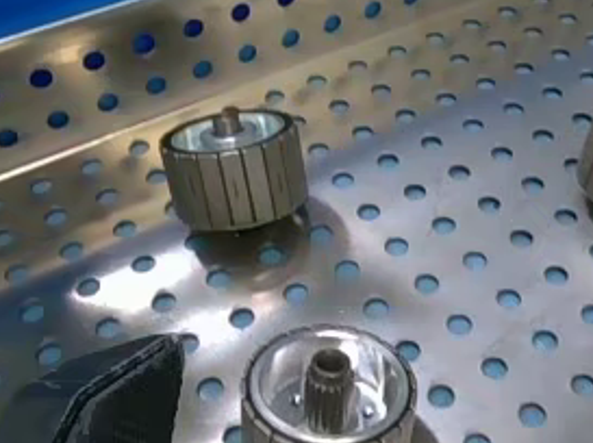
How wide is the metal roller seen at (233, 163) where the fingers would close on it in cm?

Somewhere near 3.4 centimeters.

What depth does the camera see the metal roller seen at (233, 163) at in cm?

I'd estimate 21.1 centimeters.

